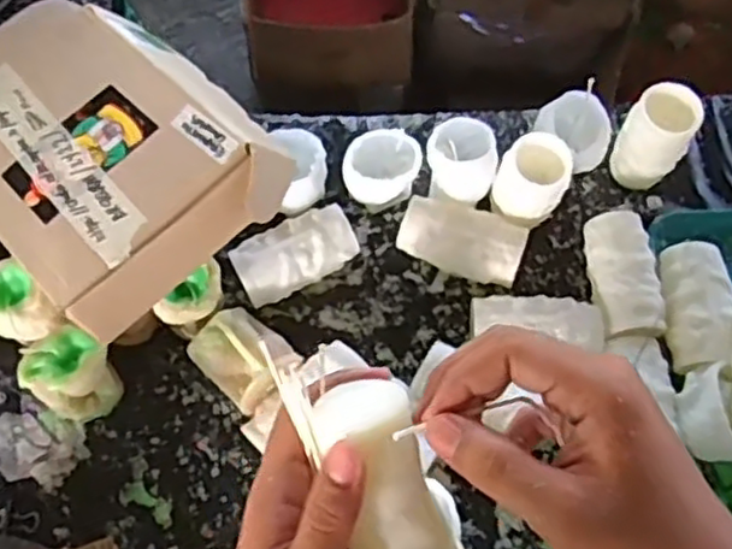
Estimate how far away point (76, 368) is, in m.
0.696
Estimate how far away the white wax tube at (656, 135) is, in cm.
80.4
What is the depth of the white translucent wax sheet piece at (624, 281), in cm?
77.8
